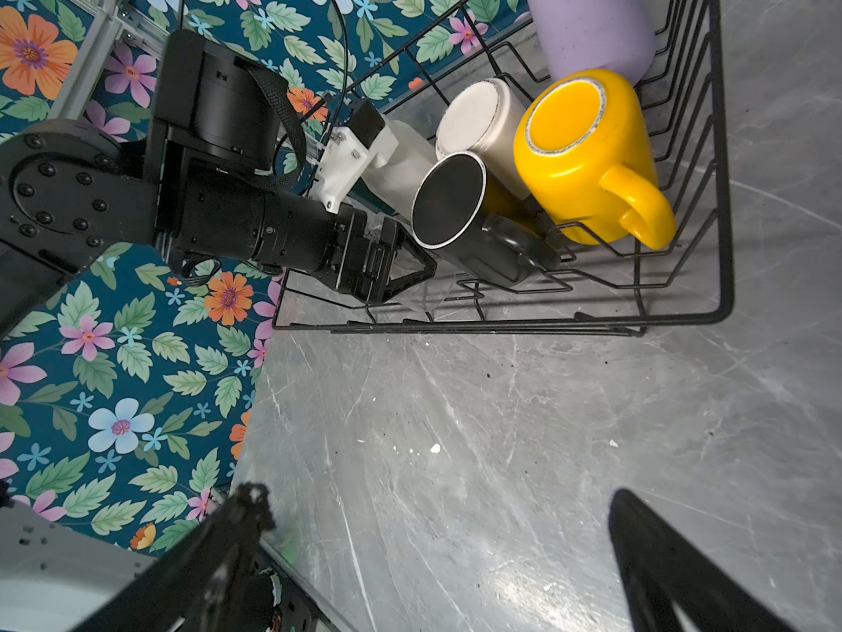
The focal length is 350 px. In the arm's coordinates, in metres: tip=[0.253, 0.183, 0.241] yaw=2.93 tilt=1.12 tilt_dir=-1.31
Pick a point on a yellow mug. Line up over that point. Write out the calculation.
Yellow mug: pixel (582, 148)
Spot straight below the gripper: (650, 496)
Error right in the image ~ 0.039 m (measured in the arm's xy plane; from this camera angle, the point appears left of the landing spot)
Error up in the image ~ 0.176 m
Image right, in the arm's axes = (cos(yaw), sin(yaw)) = (cos(2.93), sin(2.93)) = (-0.978, 0.210)
Image up, in the arm's axes = (-sin(yaw), cos(yaw)) = (-0.210, -0.978)
Move = error right * image right + error up * image up = 0.039 * (-0.978, 0.210) + 0.176 * (-0.210, -0.978) = (-0.075, -0.164) m
New position = tip + move = (0.253, 0.183) + (-0.075, -0.164) = (0.178, 0.019) m
Length of the move = sqrt((-0.075)**2 + (-0.164)**2) = 0.180 m
Lined up before the move (within 0.02 m)? 0.180 >= 0.02, so no
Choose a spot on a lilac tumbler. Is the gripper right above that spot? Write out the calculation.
Lilac tumbler: pixel (593, 33)
Spot straight below the gripper: (650, 496)
Error right in the image ~ 0.059 m (measured in the arm's xy plane; from this camera angle, the point appears left of the landing spot)
Error up in the image ~ 0.299 m
Image right, in the arm's axes = (cos(yaw), sin(yaw)) = (cos(2.93), sin(2.93)) = (-0.978, 0.210)
Image up, in the arm's axes = (-sin(yaw), cos(yaw)) = (-0.210, -0.978)
Move = error right * image right + error up * image up = 0.059 * (-0.978, 0.210) + 0.299 * (-0.210, -0.978) = (-0.120, -0.280) m
New position = tip + move = (0.253, 0.183) + (-0.120, -0.280) = (0.133, -0.097) m
Length of the move = sqrt((-0.120)**2 + (-0.280)**2) = 0.305 m
Lined up (within 0.02 m)? 0.305 >= 0.02, so no
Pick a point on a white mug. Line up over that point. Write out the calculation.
White mug: pixel (481, 121)
Spot straight below the gripper: (650, 496)
Error right in the image ~ -0.033 m
Error up in the image ~ 0.267 m
Image right, in the arm's axes = (cos(yaw), sin(yaw)) = (cos(2.93), sin(2.93)) = (-0.978, 0.210)
Image up, in the arm's axes = (-sin(yaw), cos(yaw)) = (-0.210, -0.978)
Move = error right * image right + error up * image up = -0.033 * (-0.978, 0.210) + 0.267 * (-0.210, -0.978) = (-0.024, -0.268) m
New position = tip + move = (0.253, 0.183) + (-0.024, -0.268) = (0.229, -0.085) m
Length of the move = sqrt((-0.024)**2 + (-0.268)**2) = 0.269 m
Lined up before the move (within 0.02 m)? 0.269 >= 0.02, so no
